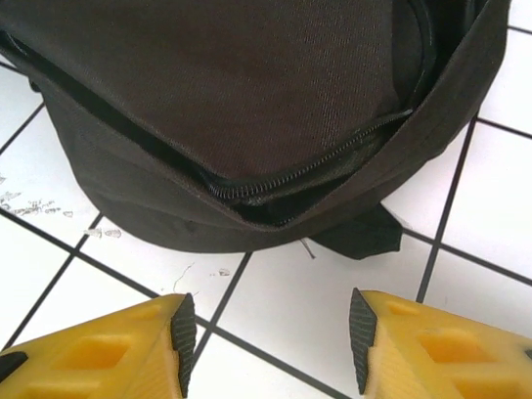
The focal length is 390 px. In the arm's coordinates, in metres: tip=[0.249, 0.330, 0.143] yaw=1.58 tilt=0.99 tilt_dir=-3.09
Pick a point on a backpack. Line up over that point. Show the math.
Backpack: pixel (244, 49)
Going straight down, the gripper lands at: (287, 357)
Offset right in the picture ≈ -0.013 m
Offset up in the picture ≈ 0.122 m
Picture right, in the arm's axes = (cos(yaw), sin(yaw)) = (cos(1.58), sin(1.58)) = (-0.009, 1.000)
Picture up, in the arm's axes = (-sin(yaw), cos(yaw)) = (-1.000, -0.009)
Move = offset right × picture right + offset up × picture up = -0.013 × (-0.009, 1.000) + 0.122 × (-1.000, -0.009) = (-0.122, -0.014) m
Target = tip + move = (0.249, 0.330) + (-0.122, -0.014) = (0.127, 0.316) m
Distance to move = √((-0.122)² + (-0.014)²) = 0.123 m
Lined up before the move (within 0.02 m)? 0.123 ≥ 0.02, so no
